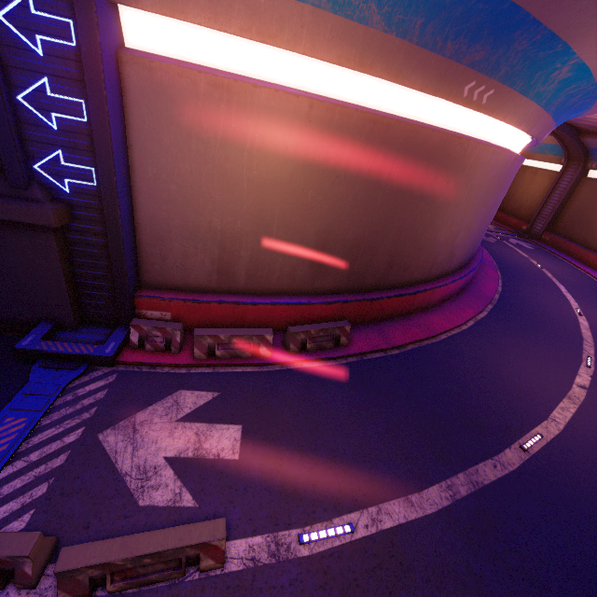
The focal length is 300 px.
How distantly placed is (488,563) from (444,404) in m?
4.33

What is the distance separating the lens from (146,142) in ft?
26.0

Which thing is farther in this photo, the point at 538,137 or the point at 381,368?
the point at 538,137

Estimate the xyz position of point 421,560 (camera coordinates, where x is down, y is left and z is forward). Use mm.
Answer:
(5318, -2493, 6066)

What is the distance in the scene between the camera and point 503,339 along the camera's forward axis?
47.5 ft

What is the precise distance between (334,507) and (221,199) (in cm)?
856

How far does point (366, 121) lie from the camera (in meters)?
8.86

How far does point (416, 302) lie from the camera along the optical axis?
1438 cm

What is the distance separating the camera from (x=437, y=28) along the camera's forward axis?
7449 millimetres

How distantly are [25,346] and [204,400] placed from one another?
203 inches

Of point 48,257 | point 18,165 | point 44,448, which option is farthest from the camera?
point 48,257

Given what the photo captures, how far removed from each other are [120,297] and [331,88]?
8.76 m

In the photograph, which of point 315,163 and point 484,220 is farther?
point 484,220

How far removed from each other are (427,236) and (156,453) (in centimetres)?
1245

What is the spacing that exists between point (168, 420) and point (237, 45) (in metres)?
9.54

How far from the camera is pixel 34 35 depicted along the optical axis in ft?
20.4

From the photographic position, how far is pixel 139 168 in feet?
26.9

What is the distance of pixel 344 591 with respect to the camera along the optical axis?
17.8ft

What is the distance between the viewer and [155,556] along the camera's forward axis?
4.87 m

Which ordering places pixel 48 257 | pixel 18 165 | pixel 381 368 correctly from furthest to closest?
pixel 381 368, pixel 48 257, pixel 18 165

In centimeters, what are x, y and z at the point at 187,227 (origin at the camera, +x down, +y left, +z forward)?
(-220, 343, 920)

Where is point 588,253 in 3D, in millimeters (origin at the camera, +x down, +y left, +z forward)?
(-4625, -29610, 30516)

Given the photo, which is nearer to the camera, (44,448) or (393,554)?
(393,554)
